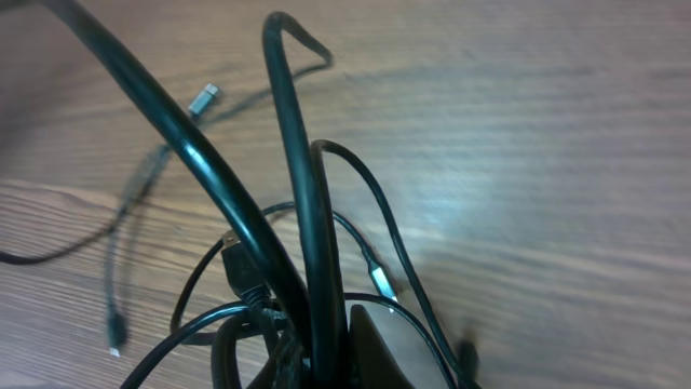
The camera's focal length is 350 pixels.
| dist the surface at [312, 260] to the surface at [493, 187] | 0.191 m |
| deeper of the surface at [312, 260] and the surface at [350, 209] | the surface at [350, 209] |
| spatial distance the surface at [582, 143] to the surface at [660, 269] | 0.085 m |
